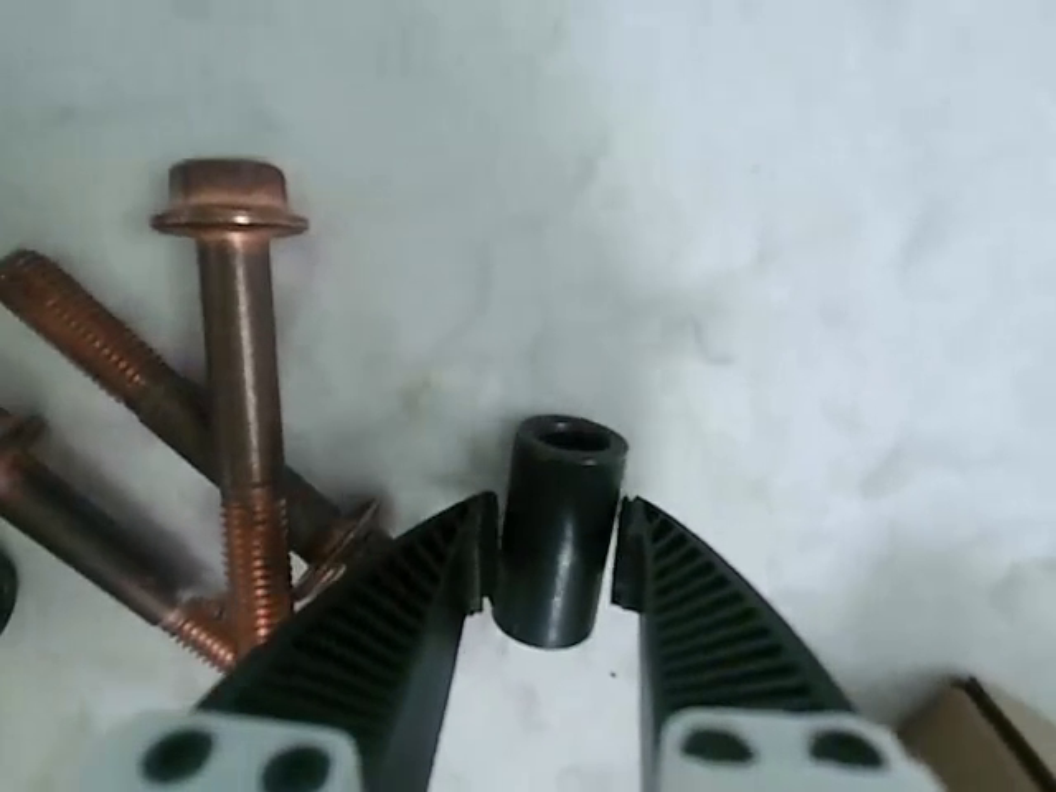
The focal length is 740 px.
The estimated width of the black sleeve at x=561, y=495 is 0.02 m.
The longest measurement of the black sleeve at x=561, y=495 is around 0.04 m.
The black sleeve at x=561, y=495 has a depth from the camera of 0.12 m.
